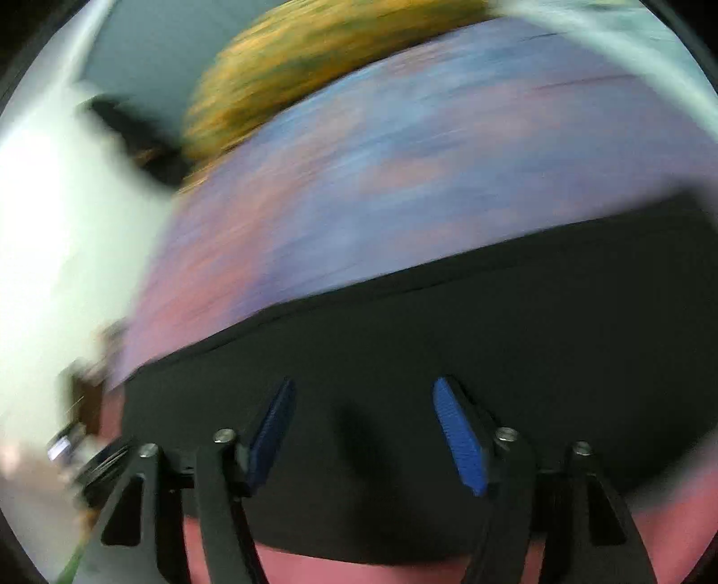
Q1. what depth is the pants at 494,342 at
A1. 11 cm

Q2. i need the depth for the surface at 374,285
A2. 14 cm

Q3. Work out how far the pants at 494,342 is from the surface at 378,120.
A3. 22 cm

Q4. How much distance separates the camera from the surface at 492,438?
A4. 7 cm

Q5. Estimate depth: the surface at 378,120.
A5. 21 cm

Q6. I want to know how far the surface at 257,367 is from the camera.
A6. 16 cm

